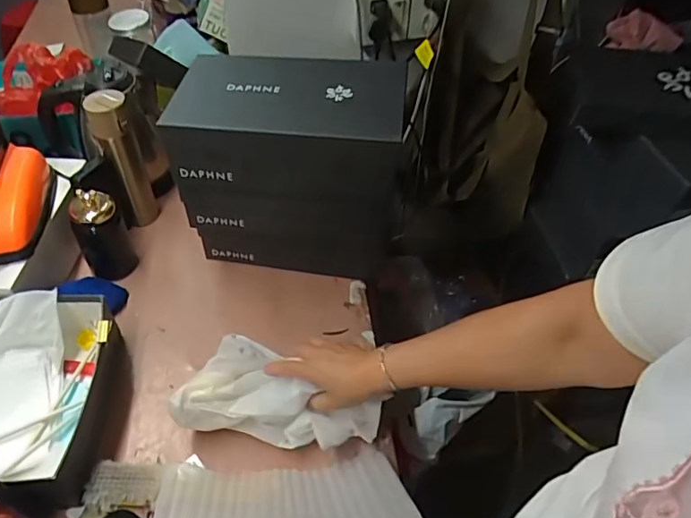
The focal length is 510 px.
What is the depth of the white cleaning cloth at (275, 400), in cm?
65.5
